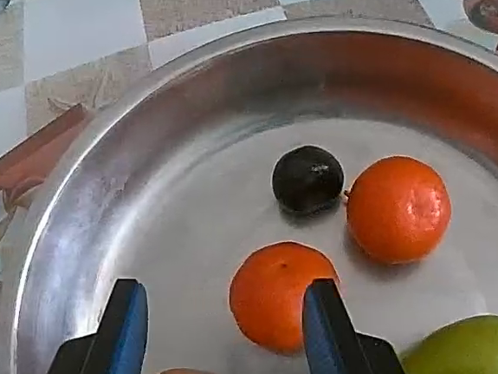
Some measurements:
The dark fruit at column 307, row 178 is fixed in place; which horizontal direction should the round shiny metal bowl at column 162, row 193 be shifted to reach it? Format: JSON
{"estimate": "right"}
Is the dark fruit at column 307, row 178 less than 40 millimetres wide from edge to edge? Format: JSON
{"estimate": true}
